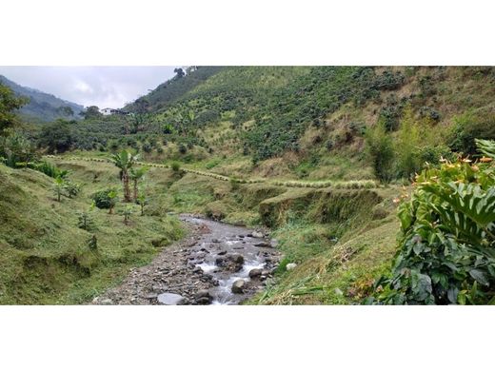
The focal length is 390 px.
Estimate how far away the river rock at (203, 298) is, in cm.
618.4
